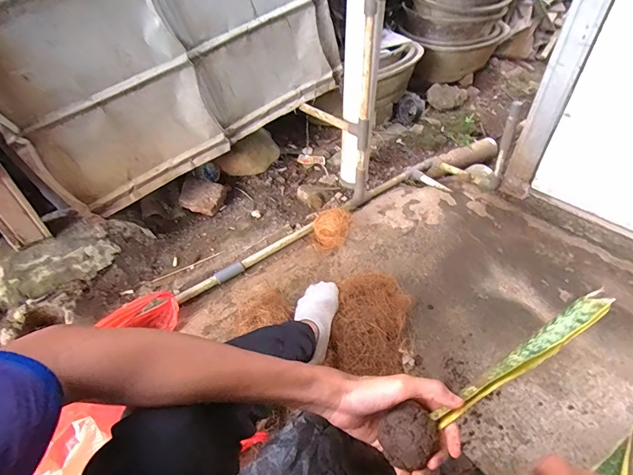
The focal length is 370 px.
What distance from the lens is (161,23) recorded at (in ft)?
2.875

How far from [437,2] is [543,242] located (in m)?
1.096

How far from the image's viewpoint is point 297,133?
4.480 feet

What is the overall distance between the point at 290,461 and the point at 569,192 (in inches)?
39.84

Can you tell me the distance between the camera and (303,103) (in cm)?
111.3

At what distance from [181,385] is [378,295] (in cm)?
58.2

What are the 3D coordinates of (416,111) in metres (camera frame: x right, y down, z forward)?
(0.419, -0.519, 1.549)

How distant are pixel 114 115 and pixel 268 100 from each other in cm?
41.8

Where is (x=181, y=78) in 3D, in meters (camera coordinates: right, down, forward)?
(-0.329, -0.385, 0.929)

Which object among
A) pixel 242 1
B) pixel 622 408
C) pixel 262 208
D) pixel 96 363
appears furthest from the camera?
pixel 262 208

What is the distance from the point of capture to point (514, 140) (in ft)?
3.501

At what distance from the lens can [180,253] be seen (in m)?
1.026

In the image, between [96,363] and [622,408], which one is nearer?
[96,363]

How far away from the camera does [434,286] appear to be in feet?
2.926

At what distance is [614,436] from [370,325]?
46.9cm

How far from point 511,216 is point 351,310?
24.74 inches

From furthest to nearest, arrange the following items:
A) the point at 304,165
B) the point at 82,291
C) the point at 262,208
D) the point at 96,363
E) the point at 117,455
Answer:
the point at 304,165
the point at 262,208
the point at 82,291
the point at 117,455
the point at 96,363

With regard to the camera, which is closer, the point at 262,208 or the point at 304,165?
the point at 262,208

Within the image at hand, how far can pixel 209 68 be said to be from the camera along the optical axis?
3.210 ft

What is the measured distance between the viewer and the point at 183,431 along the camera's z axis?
0.351 m

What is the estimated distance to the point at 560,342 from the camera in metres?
0.320

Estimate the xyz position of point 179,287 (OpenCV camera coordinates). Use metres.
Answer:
(-0.341, 0.128, 0.921)

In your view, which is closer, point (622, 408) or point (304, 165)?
point (622, 408)
